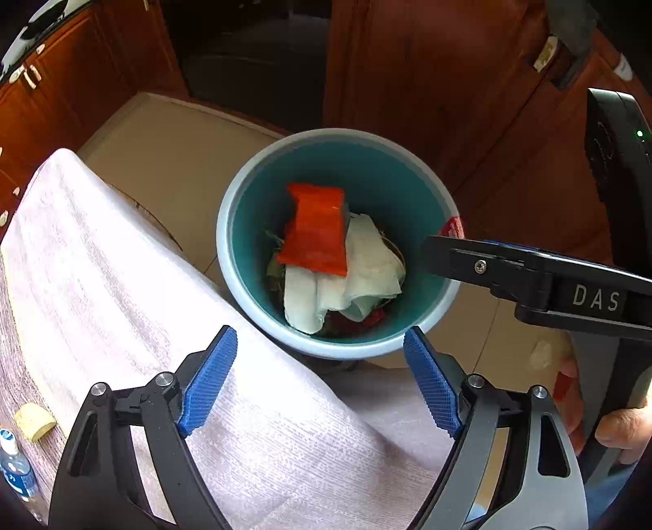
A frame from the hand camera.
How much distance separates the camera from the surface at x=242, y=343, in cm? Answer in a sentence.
The camera sees the surface at x=242, y=343 at a depth of 13.7 cm.
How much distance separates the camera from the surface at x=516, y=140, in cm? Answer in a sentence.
The camera sees the surface at x=516, y=140 at a depth of 30.4 cm.
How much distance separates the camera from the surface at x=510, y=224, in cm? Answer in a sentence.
The camera sees the surface at x=510, y=224 at a depth of 47.2 cm.
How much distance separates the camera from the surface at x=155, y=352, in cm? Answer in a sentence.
The camera sees the surface at x=155, y=352 at a depth of 12.2 cm.
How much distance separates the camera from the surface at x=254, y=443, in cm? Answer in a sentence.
The camera sees the surface at x=254, y=443 at a depth of 10.9 cm.
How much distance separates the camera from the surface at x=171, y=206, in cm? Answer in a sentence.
The camera sees the surface at x=171, y=206 at a depth of 68.8 cm.
